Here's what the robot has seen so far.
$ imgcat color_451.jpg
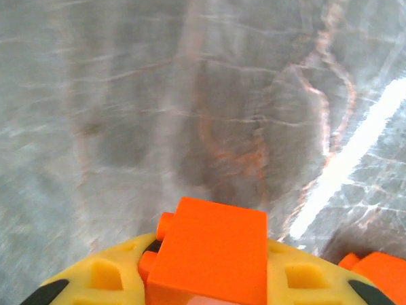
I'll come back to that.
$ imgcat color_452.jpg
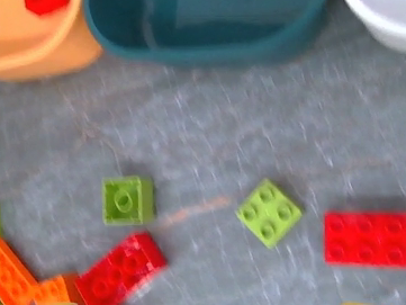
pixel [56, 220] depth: 36.6 cm
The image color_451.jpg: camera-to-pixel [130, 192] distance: 11.6 cm
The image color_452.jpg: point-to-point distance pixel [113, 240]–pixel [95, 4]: 17.5 cm
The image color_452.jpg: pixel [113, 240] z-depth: 34.4 cm
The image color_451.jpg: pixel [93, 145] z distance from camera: 10.9 cm
